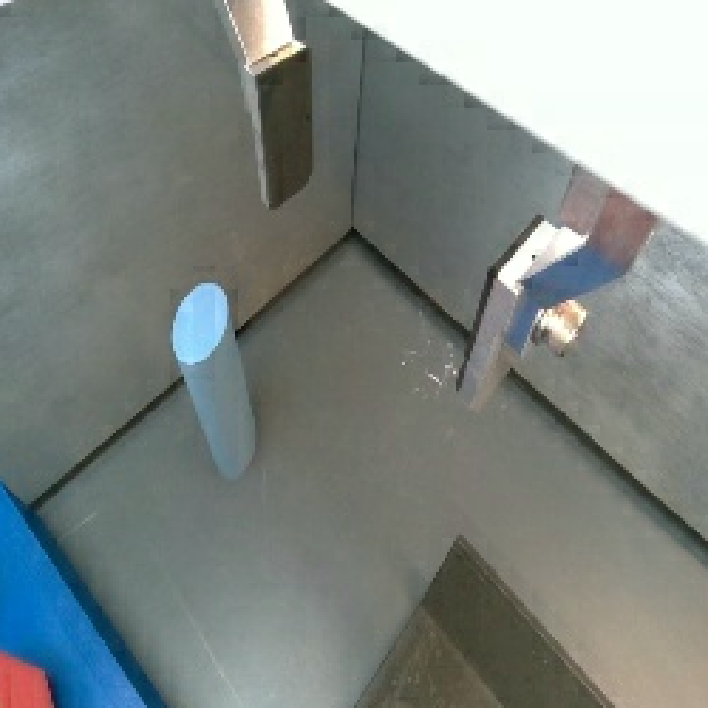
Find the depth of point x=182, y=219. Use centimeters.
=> 33.0 cm
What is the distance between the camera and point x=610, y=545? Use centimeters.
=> 28.7 cm
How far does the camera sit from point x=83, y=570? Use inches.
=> 10.6 in
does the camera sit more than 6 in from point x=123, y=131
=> Yes
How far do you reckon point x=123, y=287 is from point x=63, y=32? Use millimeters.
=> 128 mm
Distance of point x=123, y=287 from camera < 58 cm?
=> Yes
